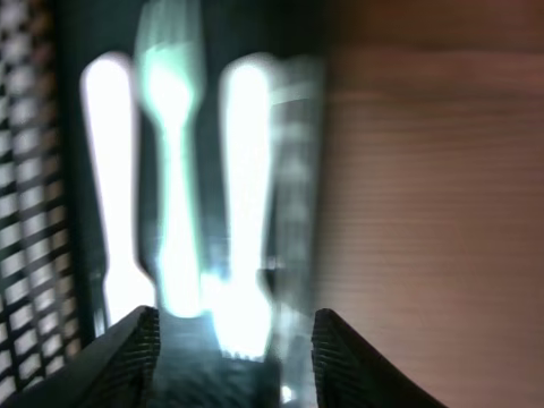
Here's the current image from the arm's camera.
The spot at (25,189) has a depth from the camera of 5.7 inches.
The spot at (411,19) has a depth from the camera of 6.7 inches.
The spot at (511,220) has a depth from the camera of 7.6 inches.
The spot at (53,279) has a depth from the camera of 6.6 inches.
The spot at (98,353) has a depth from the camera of 2.7 inches.
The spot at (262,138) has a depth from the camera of 6.6 inches.
